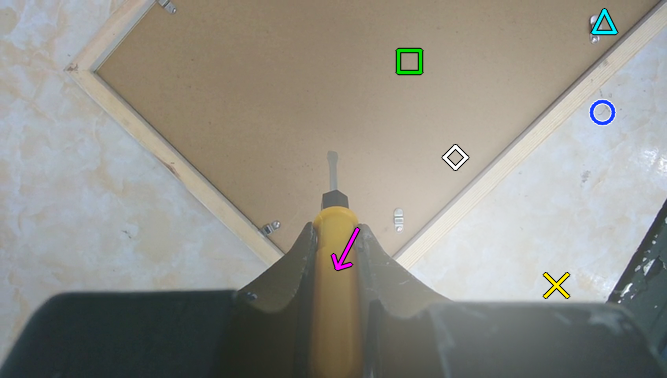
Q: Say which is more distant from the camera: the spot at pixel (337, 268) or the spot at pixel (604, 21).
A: The spot at pixel (604, 21).
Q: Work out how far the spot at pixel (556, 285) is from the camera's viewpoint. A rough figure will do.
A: 32 centimeters.
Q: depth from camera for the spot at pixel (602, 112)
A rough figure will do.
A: 30 centimeters.
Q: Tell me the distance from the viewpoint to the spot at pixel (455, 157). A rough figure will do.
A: 30 centimeters.
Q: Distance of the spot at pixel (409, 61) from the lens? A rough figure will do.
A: 29 centimeters.
